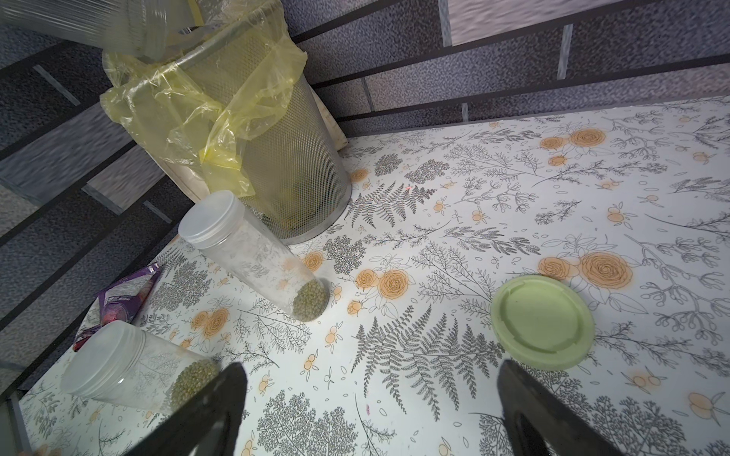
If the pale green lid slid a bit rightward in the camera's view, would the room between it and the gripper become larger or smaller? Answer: Larger
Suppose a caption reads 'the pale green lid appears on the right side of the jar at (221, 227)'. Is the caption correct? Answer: Yes
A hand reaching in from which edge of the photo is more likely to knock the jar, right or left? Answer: Left
